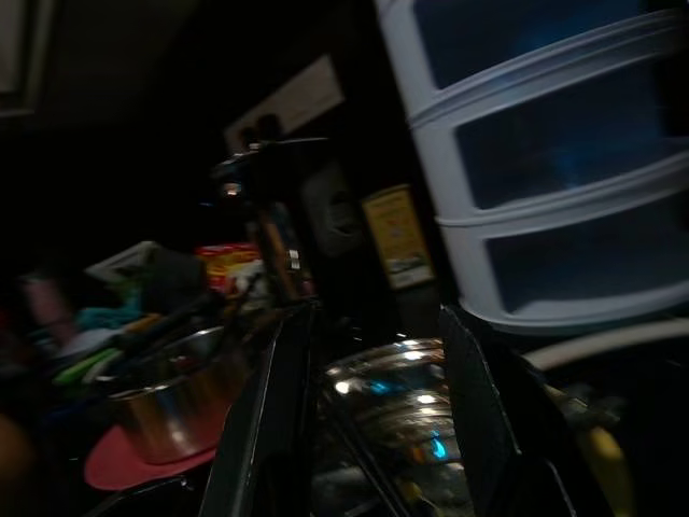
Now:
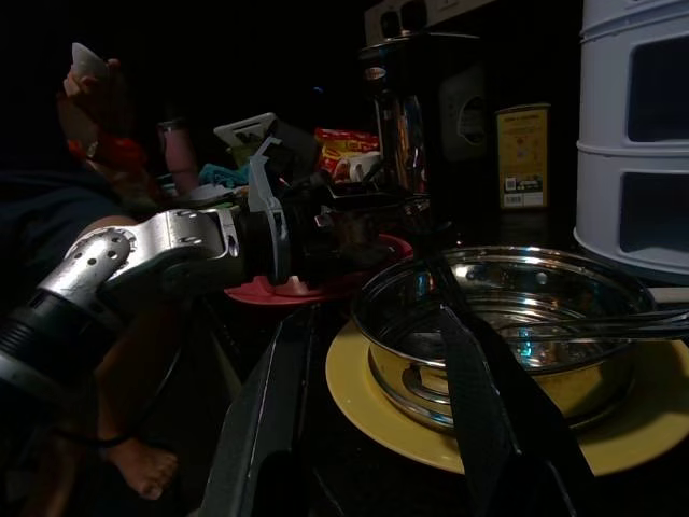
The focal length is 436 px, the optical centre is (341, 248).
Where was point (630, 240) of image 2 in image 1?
[513, 301]
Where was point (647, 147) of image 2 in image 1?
[494, 212]
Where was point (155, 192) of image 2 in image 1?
[25, 353]
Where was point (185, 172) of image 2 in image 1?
[59, 323]
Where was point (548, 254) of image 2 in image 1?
[430, 345]
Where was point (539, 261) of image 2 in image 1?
[423, 354]
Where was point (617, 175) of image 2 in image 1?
[478, 242]
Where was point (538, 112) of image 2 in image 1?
[400, 194]
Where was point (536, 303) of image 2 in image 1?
[432, 404]
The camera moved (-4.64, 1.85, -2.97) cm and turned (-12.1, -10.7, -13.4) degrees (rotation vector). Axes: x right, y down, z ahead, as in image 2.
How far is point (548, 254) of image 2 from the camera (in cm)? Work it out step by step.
Match in image 1: (430, 345)
Lens distortion: small
Corrected for the turn = (430, 345) rotated by (12.1, 10.7, 13.4) degrees = (499, 282)
Disparity in x = 499 - 548 = -49 px
Pixels from centre = 499 - 341 = 158 px
Depth = (focal length · move right - pixels from centre · move ahead) / disparity = (436 · (-4.64) - 158 · (-2.97)) / (-49) = (-2023.04 - (-469.26)) / (-49) = -1553.78 / (-49) = 31.7 cm
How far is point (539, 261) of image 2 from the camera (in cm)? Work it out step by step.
Match in image 1: (423, 354)
Lens distortion: small
Corrected for the turn = (423, 354) rotated by (12.1, 10.7, 13.4) degrees = (489, 289)
Disparity in x = 489 - 539 = -50 px
Pixels from centre = 489 - 341 = 148 px
Depth = (focal length · move right - pixels from centre · move ahead) / disparity = (436 · (-4.64) - 148 · (-2.97)) / (-50) = (-2023.04 - (-439.56)) / (-50) = -1583.48 / (-50) = 31.7 cm
